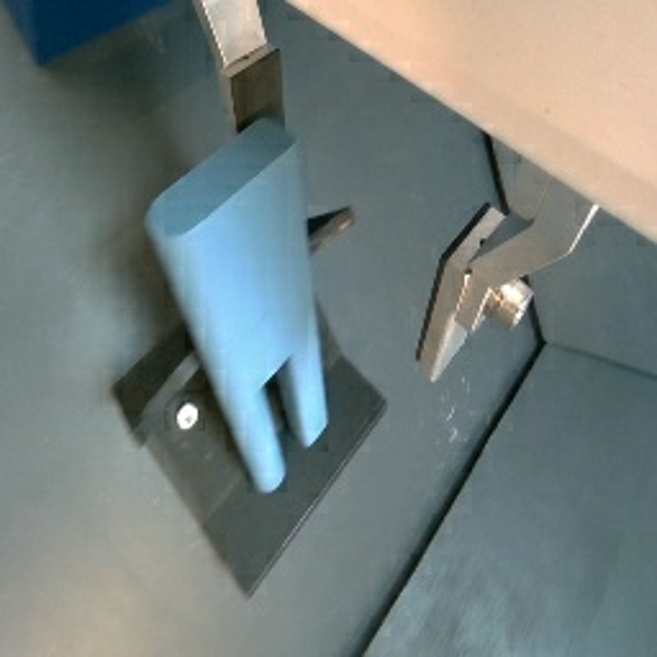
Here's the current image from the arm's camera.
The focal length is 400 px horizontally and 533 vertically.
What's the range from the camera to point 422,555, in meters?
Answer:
0.323 m
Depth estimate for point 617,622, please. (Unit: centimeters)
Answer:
30.9 cm
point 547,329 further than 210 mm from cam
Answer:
yes
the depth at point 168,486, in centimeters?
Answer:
22.2 cm
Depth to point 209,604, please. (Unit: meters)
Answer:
0.238 m
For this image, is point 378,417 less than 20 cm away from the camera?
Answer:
no
